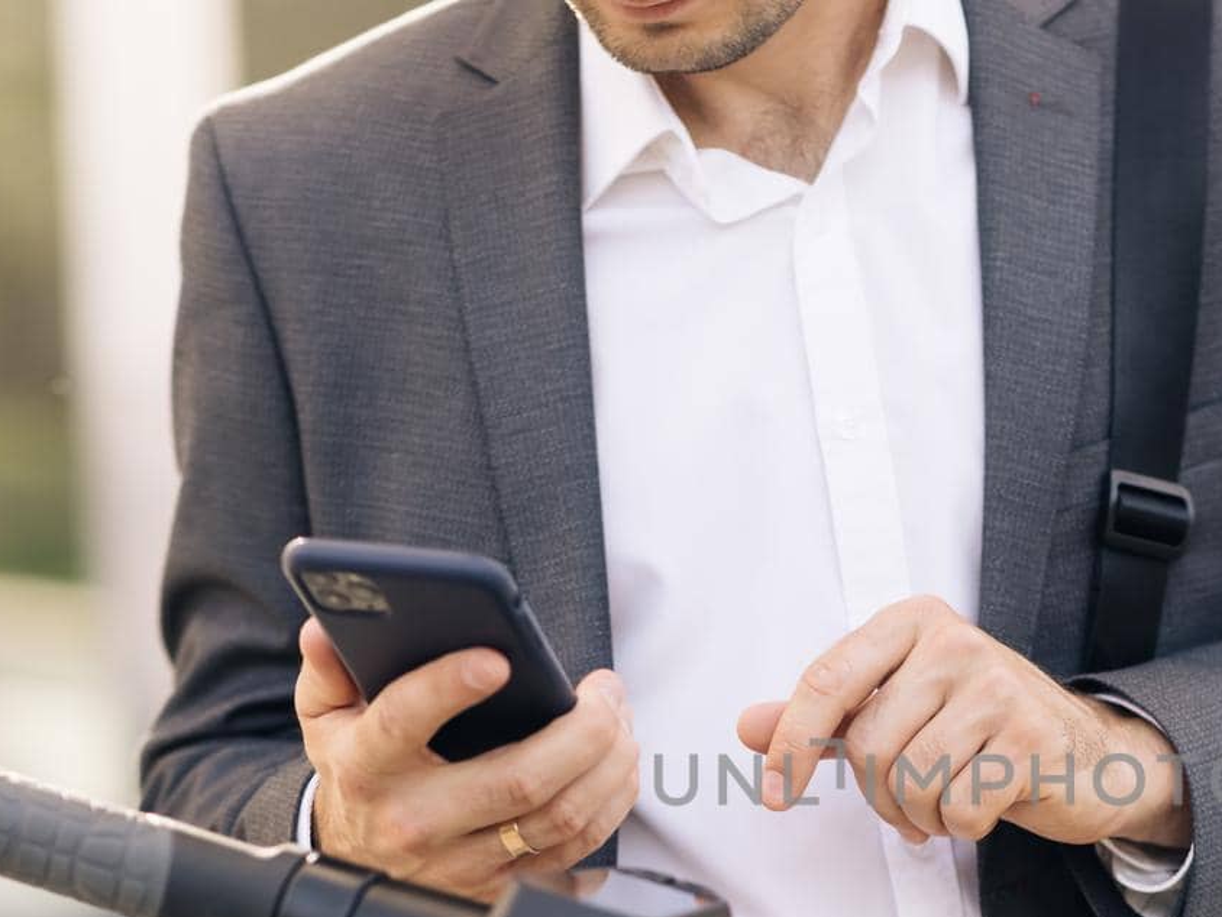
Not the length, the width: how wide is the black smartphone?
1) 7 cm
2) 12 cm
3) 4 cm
1
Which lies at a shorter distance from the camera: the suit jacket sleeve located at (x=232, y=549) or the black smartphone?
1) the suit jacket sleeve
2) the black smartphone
2
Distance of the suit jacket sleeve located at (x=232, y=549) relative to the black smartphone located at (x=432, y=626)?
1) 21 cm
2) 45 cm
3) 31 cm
2
